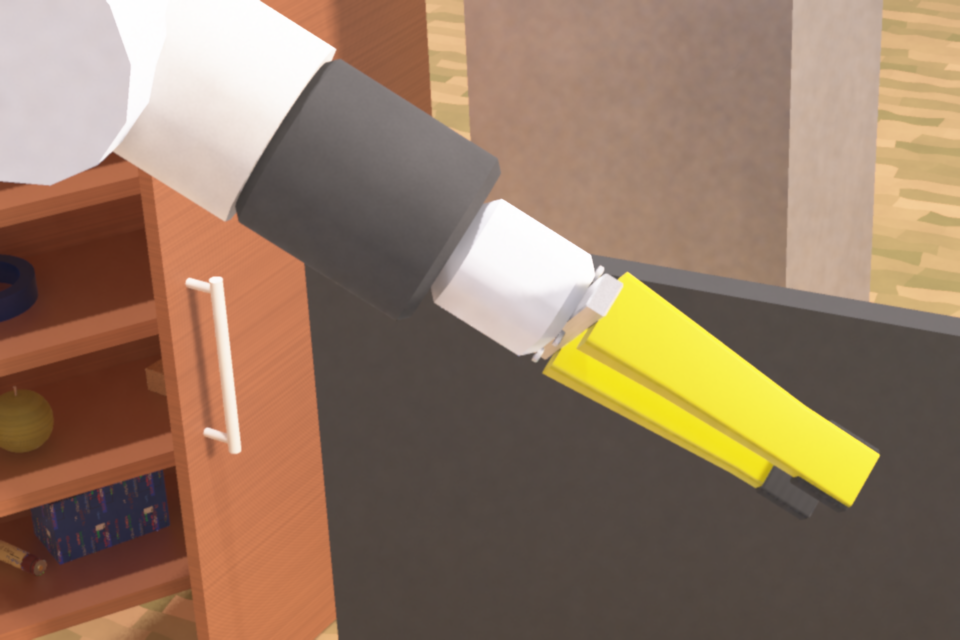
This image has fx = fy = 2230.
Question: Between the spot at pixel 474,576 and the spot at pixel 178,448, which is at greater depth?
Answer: spot at pixel 178,448

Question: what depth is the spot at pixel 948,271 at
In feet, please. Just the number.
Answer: 9.2

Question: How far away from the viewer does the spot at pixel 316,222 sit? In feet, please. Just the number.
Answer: 2.0

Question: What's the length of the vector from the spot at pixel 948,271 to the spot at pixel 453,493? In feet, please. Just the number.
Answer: 5.1

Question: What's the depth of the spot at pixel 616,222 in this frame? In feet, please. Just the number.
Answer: 6.1

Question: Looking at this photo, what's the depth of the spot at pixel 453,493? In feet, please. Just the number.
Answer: 4.5

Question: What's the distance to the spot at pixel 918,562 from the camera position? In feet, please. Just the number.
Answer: 4.1

